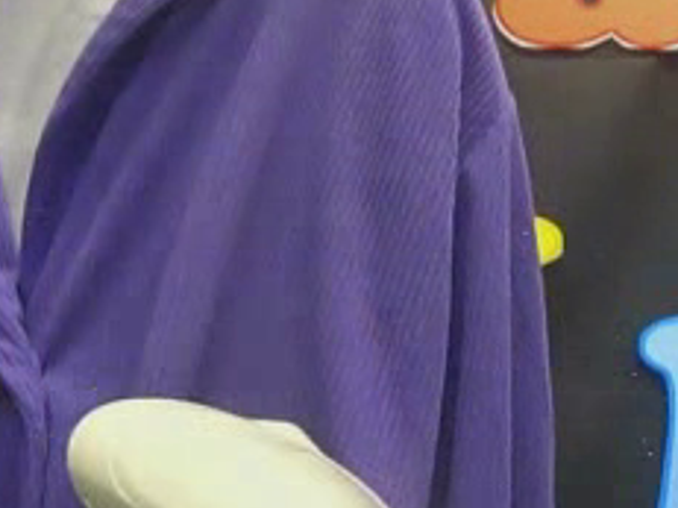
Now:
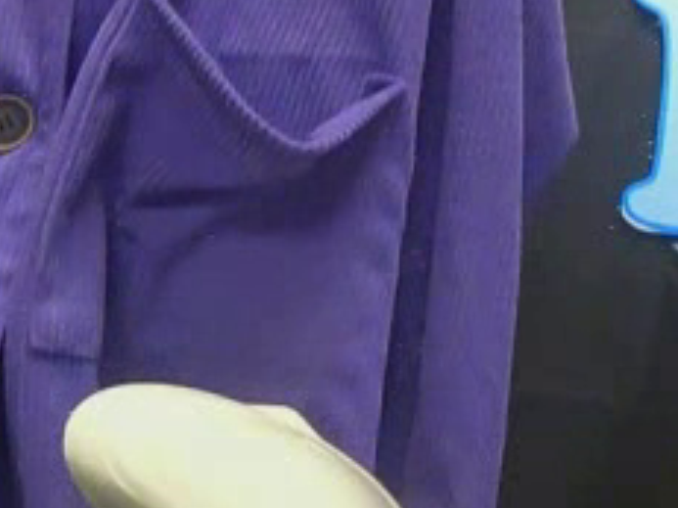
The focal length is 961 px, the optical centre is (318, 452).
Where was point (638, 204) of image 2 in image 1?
out of view
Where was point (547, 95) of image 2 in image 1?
out of view
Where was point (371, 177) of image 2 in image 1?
out of view
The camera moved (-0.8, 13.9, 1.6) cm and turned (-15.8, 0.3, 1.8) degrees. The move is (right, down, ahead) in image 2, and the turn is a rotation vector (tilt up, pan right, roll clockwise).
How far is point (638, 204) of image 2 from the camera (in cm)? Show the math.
Same point in image 1: out of view, so can't triangulate
Depth ≈ 79.1 cm
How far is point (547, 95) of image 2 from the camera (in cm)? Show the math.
Same point in image 1: out of view, so can't triangulate
Depth ≈ 34.5 cm
